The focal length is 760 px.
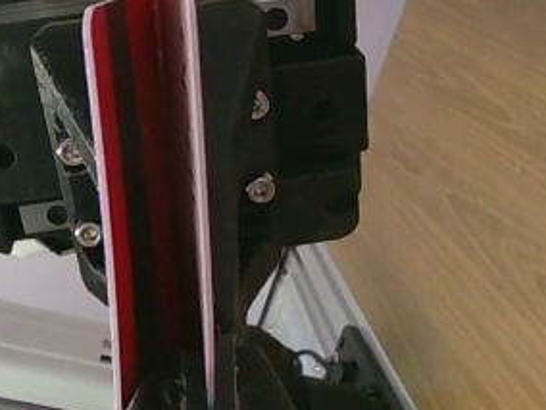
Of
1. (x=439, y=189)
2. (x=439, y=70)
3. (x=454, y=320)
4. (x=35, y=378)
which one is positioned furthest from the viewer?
(x=439, y=70)

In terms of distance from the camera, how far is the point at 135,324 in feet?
0.298

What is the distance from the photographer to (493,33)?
1.794 ft

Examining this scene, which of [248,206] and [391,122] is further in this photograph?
[391,122]

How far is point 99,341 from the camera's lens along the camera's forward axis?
1.644 feet

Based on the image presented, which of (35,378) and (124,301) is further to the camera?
(35,378)

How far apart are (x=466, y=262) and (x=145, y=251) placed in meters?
0.451

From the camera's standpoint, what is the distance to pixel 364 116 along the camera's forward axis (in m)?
0.190

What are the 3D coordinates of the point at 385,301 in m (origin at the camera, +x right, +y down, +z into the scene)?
(0.088, 0.075, 0.615)

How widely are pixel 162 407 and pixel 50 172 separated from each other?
0.390 ft

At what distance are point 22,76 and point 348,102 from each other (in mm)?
79

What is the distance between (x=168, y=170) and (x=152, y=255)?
1.0 centimetres

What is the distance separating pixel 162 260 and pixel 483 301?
0.426m

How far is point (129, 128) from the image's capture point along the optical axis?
87mm

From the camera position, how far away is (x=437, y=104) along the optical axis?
23.79 inches

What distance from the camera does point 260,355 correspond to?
0.294 feet

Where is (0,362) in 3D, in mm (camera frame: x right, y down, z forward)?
(-168, 97, 463)

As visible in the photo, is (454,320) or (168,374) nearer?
(168,374)

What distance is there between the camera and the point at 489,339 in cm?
47.5

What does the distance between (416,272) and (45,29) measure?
0.462 metres

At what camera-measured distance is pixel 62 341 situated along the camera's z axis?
48.9 centimetres

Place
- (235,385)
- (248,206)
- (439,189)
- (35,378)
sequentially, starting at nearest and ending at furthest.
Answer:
(235,385)
(248,206)
(35,378)
(439,189)

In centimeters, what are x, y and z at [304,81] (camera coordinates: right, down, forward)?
(0.7, -3.0, 18.1)
